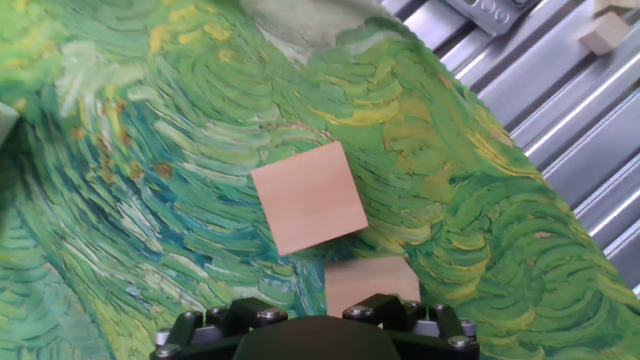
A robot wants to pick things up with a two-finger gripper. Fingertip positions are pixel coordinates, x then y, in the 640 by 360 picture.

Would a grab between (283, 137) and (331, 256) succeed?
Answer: Yes

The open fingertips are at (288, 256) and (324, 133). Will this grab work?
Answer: Yes

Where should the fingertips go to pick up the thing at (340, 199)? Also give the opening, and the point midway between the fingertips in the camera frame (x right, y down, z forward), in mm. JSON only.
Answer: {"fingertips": [[254, 215], [365, 176]], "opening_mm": 82, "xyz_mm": [-9, 14, 315]}

